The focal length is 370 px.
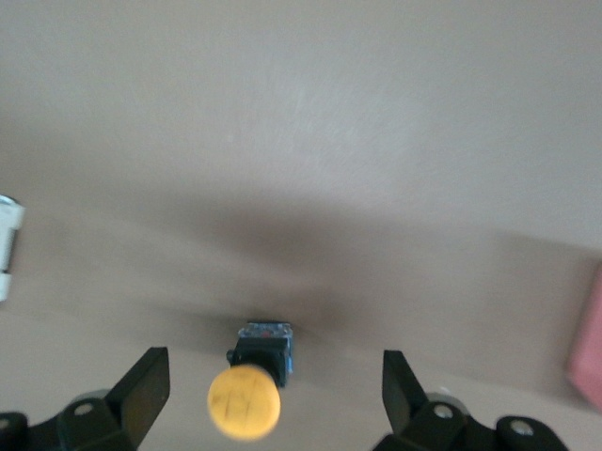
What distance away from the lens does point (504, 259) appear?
0.820ft

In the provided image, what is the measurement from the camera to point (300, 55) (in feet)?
0.762

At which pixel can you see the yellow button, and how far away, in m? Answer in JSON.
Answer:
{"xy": [244, 403], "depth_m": 0.185}

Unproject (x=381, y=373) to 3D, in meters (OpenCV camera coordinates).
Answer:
(0.057, 0.107, 0.264)

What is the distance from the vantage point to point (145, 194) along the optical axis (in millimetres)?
247

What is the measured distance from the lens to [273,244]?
251mm

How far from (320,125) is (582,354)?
9.54 inches

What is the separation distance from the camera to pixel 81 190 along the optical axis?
0.248 metres

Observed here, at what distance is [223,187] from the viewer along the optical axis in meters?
0.246

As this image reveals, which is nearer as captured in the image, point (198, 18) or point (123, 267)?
point (198, 18)

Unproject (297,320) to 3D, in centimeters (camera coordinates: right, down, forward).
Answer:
(-0.4, 6.7, 25.9)

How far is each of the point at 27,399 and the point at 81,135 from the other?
0.665 feet

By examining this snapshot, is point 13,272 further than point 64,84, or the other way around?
point 13,272

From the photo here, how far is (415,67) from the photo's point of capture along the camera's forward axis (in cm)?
23.2

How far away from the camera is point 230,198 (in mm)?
247

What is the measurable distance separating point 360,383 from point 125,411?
18.9cm

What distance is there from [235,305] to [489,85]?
225 millimetres
